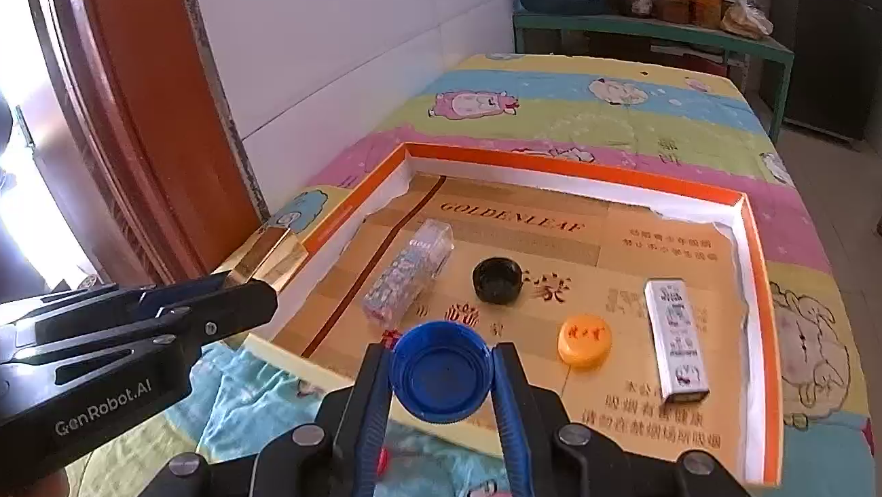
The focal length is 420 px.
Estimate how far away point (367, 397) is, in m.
0.093
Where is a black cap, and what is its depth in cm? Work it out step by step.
Location: (498, 277)
Edges: (472, 280), (521, 280)
Span in the image = 521 − 472 = 49 px
Physical span ≈ 3.0 cm
Distance = focal length × physical span ÷ span in the image = 420 × 3.0 ÷ 49 = 25.7 cm
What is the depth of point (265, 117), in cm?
35.7
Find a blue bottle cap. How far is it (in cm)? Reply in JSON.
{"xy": [441, 362], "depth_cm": 12.2}
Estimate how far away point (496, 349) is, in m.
0.116
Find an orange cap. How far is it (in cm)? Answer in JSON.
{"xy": [584, 338], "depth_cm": 21.1}
